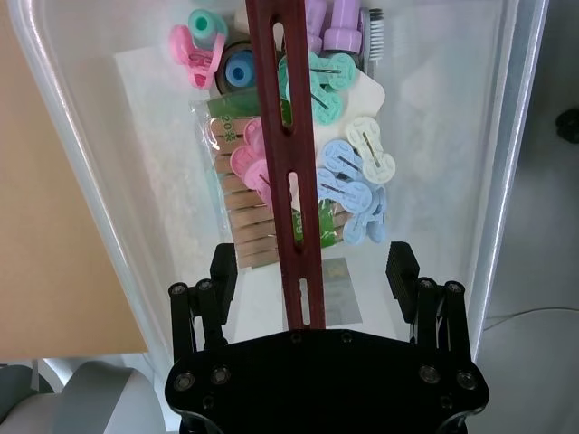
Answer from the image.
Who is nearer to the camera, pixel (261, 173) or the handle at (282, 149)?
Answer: handle at (282, 149)
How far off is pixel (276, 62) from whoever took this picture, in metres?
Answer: 0.122
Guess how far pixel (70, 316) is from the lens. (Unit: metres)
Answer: 0.449
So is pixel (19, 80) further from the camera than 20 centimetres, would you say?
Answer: Yes.
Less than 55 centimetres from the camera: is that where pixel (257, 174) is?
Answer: Yes.
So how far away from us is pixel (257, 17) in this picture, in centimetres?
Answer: 11.0
